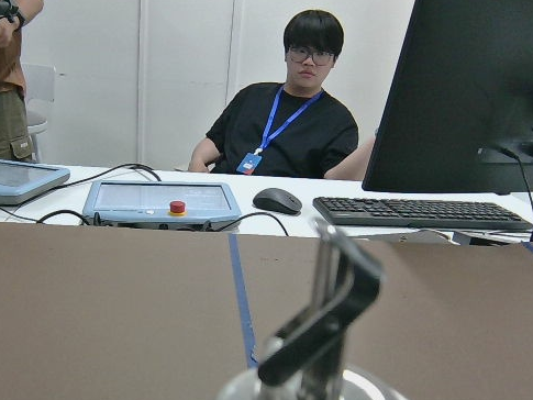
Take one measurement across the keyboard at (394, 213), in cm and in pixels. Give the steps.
Actual size ≈ 44.4 cm
Edge pixels: (318, 211), (521, 217)
Size in pixels = √((521 - 318)² + (217 - 211)²) = 203 px
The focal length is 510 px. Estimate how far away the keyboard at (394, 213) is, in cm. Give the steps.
Depth = focal length · actual size / size in pixels = 510 · 44.4 / 203 = 111.5 cm
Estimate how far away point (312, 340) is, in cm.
19.2
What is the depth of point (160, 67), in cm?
241.1
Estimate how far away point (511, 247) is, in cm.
68.8
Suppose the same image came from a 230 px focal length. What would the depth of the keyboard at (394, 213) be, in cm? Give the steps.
Depth = focal length · actual size / size in pixels = 230 · 44.4 / 203 = 50.3 cm
